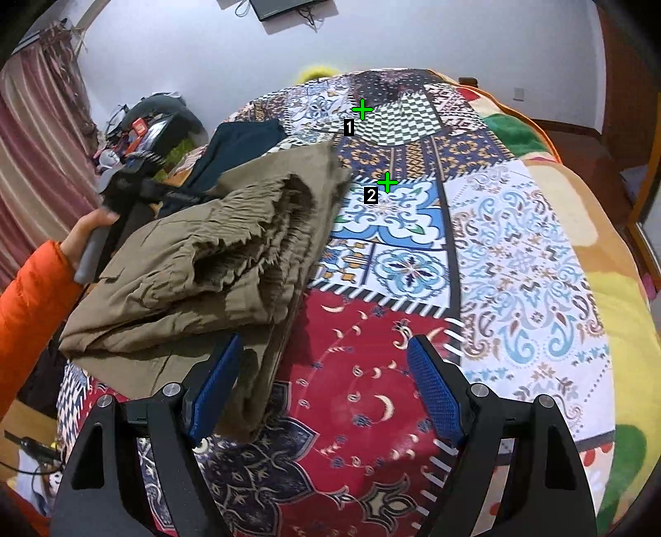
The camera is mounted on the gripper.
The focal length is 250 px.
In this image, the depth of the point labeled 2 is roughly 309mm.
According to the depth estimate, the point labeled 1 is 524mm from the camera.
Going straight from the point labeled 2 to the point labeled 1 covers 356mm.
